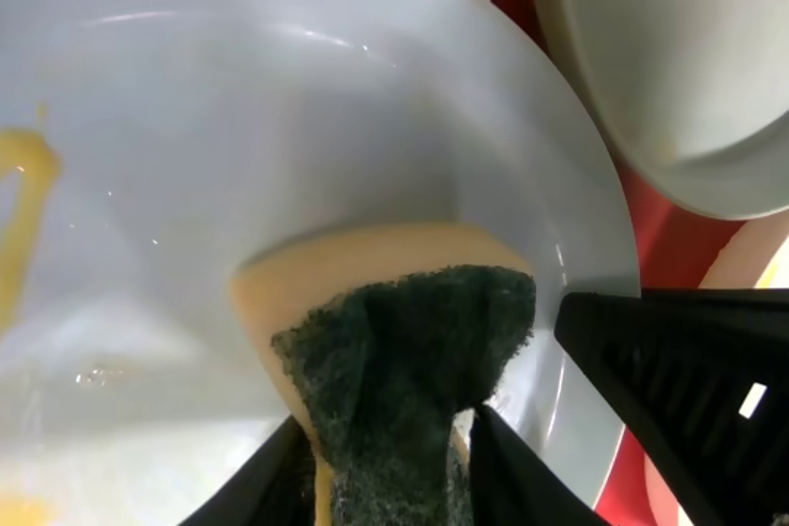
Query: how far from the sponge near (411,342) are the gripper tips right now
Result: Estimated at 2.5 cm.
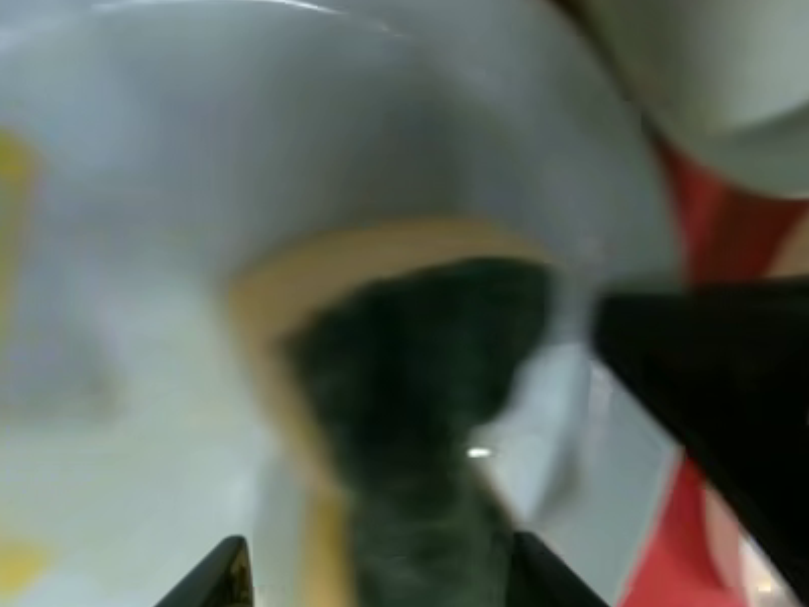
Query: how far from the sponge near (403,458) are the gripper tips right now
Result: Estimated at 1.8 cm.
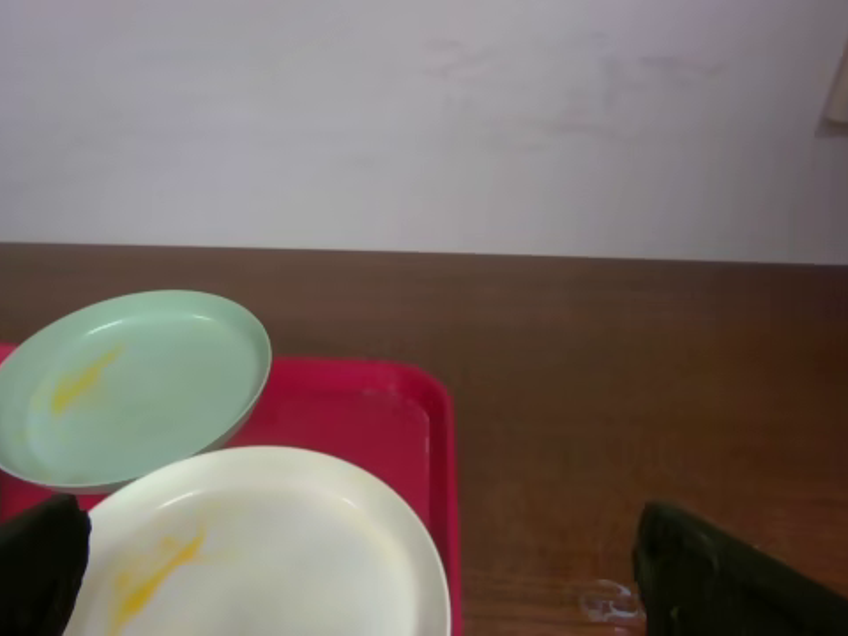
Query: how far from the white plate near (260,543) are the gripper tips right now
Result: Estimated at 21.9 cm.
